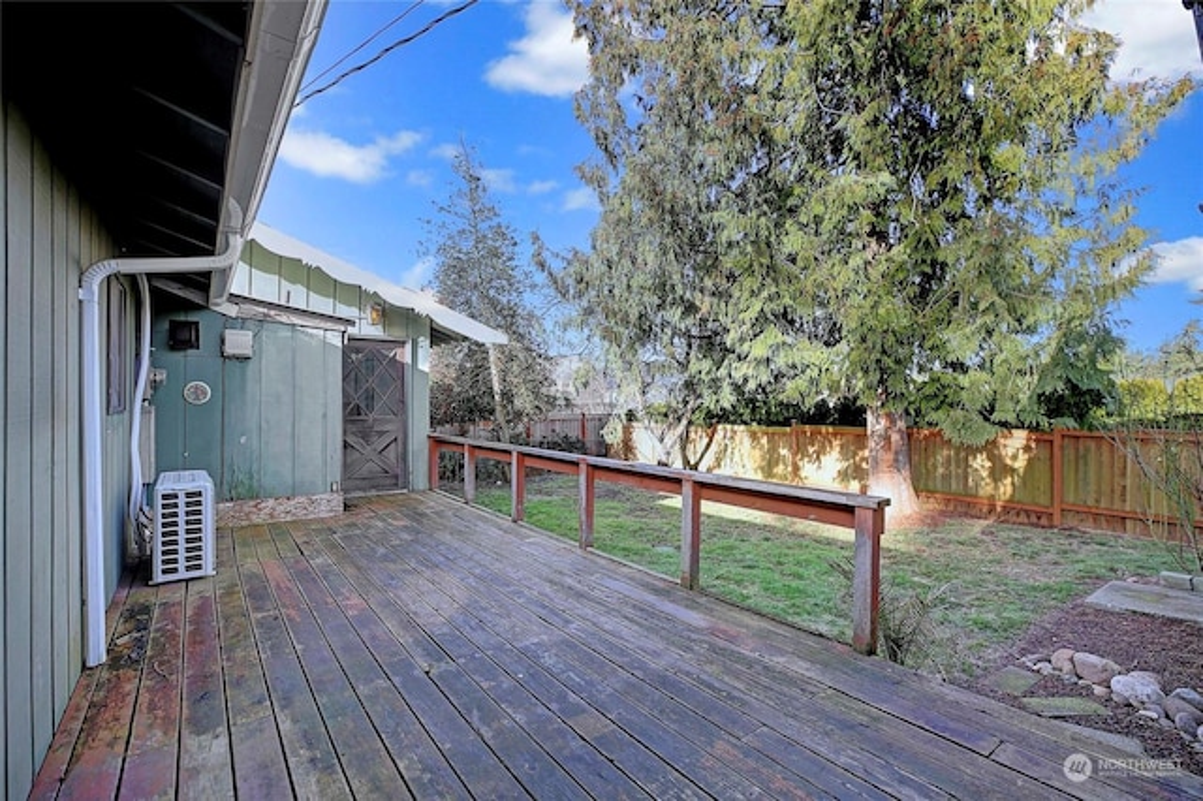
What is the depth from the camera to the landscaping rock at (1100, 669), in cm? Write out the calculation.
Edge pixels: (1072, 655), (1122, 671)
True span across the line of sight ≈ 28.9 cm
Apparent span = sqrt((1122 - 1072)^2 + (671 - 655)^2) = 52 px
Focal length ≈ 580 px
Distance = focal length * true span / apparent span = 580 * 28.9 / 52 = 322.3 cm
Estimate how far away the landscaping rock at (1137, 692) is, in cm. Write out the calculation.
Edge pixels: (1110, 690), (1163, 690)
True span across the line of sight ≈ 26.8 cm
Apparent span = 1163 - 1110 = 53 px
Distance = focal length * true span / apparent span = 580 * 26.8 / 53 = 293.3 cm
